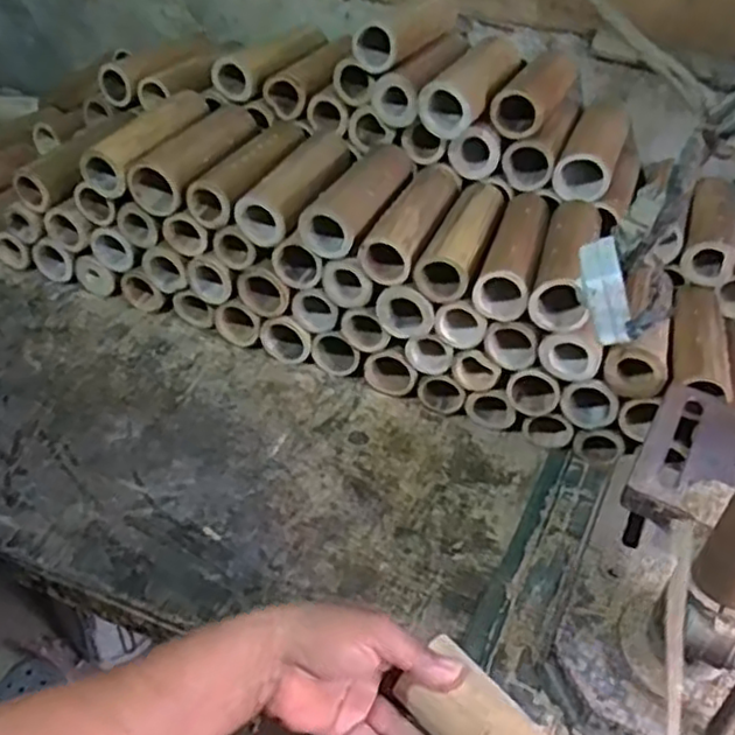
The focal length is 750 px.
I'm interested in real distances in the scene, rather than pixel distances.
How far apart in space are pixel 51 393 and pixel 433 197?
44.0 centimetres

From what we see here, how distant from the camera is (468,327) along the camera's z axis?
0.728m

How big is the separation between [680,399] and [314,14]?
26.47 inches

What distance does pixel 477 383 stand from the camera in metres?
0.765

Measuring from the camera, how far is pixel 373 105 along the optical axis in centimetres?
80.7

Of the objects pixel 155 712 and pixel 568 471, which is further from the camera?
pixel 568 471

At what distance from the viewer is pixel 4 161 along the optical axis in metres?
0.994

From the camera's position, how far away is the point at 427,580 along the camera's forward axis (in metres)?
0.639

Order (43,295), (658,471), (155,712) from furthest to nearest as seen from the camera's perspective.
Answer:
1. (43,295)
2. (658,471)
3. (155,712)

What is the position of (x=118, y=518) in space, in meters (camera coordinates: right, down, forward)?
(-0.219, 0.133, 0.662)

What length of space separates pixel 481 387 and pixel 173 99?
1.589 ft

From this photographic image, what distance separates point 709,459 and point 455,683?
0.278 meters

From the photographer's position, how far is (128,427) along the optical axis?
74.3cm

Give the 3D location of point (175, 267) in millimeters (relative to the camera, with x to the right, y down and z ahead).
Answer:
(-209, -109, 823)

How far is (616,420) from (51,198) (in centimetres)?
65.3

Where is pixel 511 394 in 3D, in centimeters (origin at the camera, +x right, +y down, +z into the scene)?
(14.3, 2.7, 75.0)

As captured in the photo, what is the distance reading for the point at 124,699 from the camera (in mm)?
399

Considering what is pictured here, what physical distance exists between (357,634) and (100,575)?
272mm

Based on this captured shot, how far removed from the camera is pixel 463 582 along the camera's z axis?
25.26 inches

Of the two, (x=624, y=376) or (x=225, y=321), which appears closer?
(x=624, y=376)

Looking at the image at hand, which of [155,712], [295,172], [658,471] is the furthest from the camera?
[295,172]

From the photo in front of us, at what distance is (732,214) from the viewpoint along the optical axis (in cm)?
84.1
